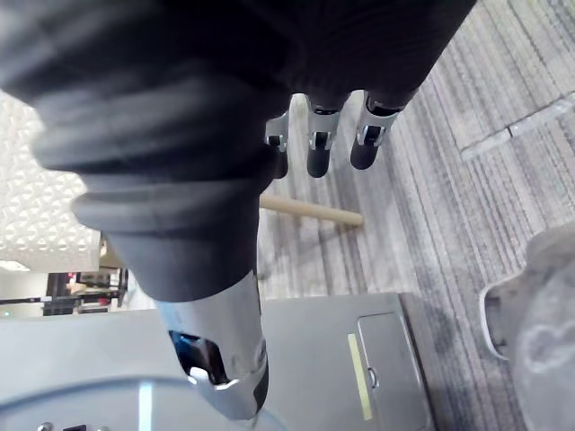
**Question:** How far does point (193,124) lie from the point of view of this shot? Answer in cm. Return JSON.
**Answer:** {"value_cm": 4.1}

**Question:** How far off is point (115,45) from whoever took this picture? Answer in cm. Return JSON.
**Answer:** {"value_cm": 3.5}

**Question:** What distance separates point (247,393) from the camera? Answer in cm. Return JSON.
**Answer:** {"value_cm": 7.8}

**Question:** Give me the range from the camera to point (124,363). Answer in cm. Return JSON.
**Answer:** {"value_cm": 22.7}

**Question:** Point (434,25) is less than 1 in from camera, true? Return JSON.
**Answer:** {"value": false}

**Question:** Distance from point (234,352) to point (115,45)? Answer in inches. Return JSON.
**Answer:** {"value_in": 2.6}

